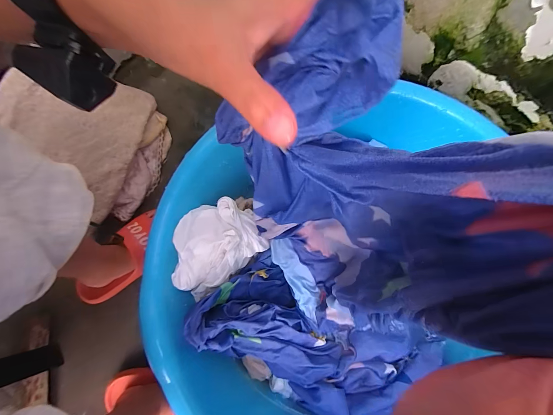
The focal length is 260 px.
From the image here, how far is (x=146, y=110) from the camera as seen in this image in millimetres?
539

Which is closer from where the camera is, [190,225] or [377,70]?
[377,70]

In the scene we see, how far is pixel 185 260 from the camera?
0.349 metres

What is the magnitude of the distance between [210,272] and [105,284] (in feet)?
0.852

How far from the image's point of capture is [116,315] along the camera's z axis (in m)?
0.523

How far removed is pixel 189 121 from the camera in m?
0.618

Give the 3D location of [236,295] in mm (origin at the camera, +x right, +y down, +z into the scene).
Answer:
(-57, 127, 377)

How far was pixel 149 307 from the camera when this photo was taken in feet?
1.208

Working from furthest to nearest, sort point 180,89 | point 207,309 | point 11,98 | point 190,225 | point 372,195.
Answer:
point 180,89, point 11,98, point 190,225, point 207,309, point 372,195

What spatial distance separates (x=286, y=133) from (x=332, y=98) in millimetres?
70

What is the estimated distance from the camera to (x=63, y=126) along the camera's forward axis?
44.8 centimetres

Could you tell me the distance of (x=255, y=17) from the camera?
12.9 cm

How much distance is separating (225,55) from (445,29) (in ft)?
1.821

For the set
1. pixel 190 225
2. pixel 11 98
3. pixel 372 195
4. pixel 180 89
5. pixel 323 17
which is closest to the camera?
pixel 323 17

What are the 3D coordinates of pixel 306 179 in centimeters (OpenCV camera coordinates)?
(3.0, -2.7, 25.9)

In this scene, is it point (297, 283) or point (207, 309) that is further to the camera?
point (297, 283)

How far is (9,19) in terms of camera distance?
0.622ft

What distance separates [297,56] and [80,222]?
0.281 metres

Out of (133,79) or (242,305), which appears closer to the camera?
(242,305)

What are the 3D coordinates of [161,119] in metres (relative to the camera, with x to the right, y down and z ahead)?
(-0.254, -0.195, 0.576)

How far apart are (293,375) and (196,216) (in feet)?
0.914

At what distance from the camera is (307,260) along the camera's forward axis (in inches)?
13.97

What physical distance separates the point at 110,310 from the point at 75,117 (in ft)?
1.222
